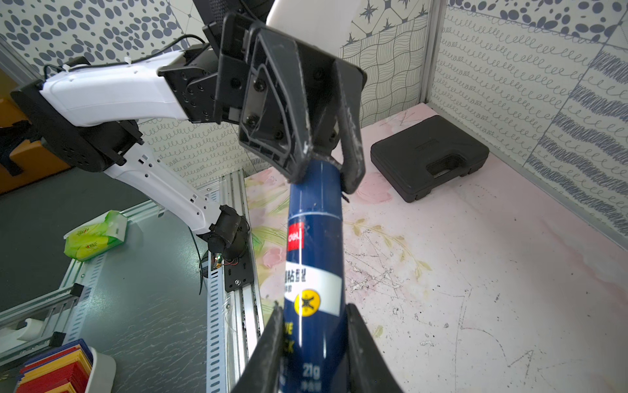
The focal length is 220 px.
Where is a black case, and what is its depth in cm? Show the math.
Pixel: (432, 153)
Opposite edges: (385, 177), (469, 135)
Size in the image = sqrt((469 - 385)^2 + (177 - 135)^2) = 94 px
True size ≈ 23.9 cm
Distance = focal length * true size / size in the image = 220 * 23.9 / 94 = 55.9 cm
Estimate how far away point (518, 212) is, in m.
0.497
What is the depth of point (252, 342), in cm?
45.8
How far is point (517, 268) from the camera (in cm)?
43.4
